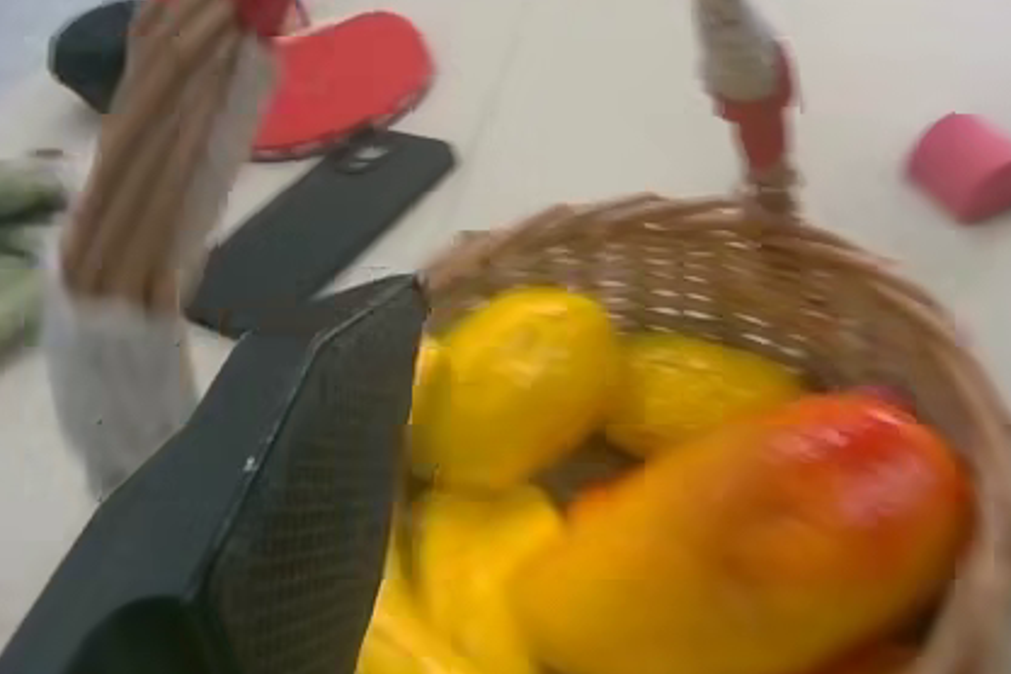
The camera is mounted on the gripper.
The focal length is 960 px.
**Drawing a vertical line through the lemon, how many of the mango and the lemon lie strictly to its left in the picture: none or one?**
none

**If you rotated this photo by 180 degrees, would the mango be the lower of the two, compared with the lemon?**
no

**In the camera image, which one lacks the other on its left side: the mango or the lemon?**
the lemon

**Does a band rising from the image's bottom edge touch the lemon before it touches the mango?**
no

